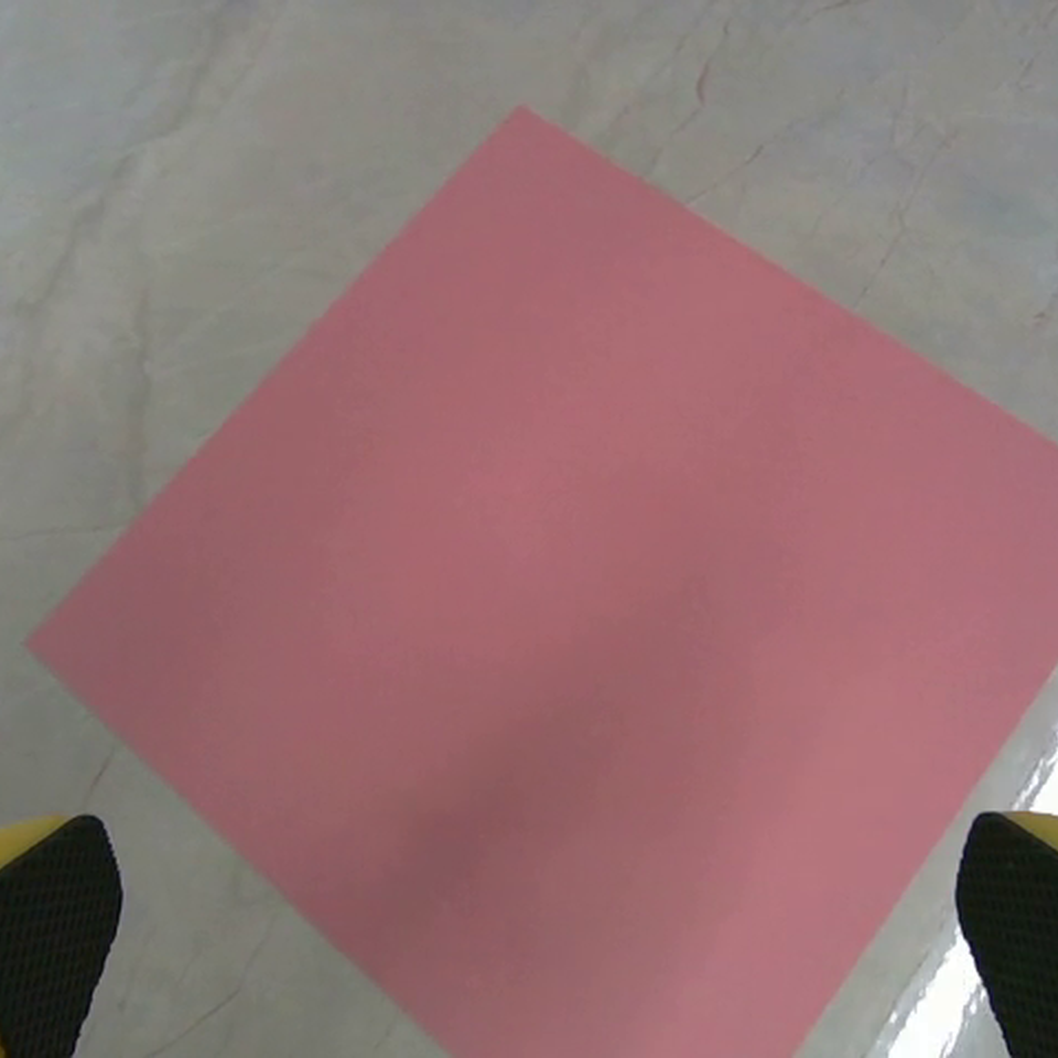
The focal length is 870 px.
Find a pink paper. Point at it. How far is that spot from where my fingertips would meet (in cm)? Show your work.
Where the fingertips would meet: at (534, 859), depth ≈ 9.3 cm
Pink paper: at (600, 611), depth ≈ 19.9 cm
Ahead = object depth − fingertip depth = 19.9 − 9.3 = 10.6 cm
Right of the fingertips ≈ 1.6 cm
Down from the fingertips ≈ -1.7 cm
Distance = √(ahead² + right² + down²) = √(10.6² + 1.6² + (-1.7)²) = 10.9 cm
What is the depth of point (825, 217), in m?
0.221
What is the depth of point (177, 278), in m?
0.230
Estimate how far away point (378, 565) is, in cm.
20.5
